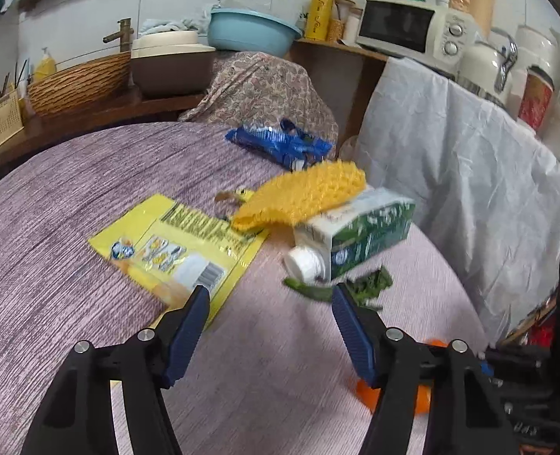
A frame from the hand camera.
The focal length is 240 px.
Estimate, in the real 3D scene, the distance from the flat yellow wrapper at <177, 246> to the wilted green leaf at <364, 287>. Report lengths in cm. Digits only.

15.1

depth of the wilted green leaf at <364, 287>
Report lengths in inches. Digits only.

7.0

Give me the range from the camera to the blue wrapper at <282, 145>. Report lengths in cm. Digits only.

27.9

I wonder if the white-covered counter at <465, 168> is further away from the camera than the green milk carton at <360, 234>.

Yes

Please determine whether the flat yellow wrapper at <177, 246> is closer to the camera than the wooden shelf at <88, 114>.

Yes

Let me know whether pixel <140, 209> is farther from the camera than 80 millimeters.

Yes

